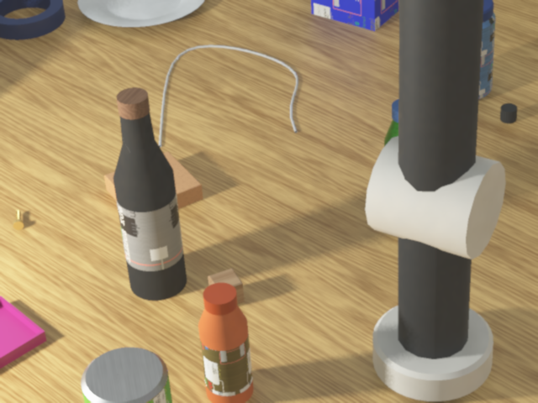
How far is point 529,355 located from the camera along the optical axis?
4.106ft

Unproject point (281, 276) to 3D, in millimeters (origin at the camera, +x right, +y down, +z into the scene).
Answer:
(13, 79, 1367)

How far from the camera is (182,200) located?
146.8 cm

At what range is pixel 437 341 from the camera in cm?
119.2

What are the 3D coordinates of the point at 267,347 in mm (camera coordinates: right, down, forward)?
(-1, 143, 1282)

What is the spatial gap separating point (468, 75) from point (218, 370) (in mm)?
363

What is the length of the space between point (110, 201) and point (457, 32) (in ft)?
1.973

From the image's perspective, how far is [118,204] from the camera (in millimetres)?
1291

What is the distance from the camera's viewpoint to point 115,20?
5.944 feet

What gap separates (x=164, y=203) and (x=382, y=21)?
0.610 metres

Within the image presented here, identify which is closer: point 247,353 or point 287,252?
point 247,353

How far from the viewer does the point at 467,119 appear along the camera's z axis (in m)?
1.057

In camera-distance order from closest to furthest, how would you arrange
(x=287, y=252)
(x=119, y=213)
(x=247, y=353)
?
(x=247, y=353) < (x=119, y=213) < (x=287, y=252)

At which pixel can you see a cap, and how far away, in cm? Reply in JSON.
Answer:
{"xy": [508, 113], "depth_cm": 156.3}

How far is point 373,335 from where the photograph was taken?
124.0cm

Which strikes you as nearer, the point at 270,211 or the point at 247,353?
the point at 247,353

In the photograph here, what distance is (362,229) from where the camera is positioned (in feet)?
4.668

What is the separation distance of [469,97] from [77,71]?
804mm
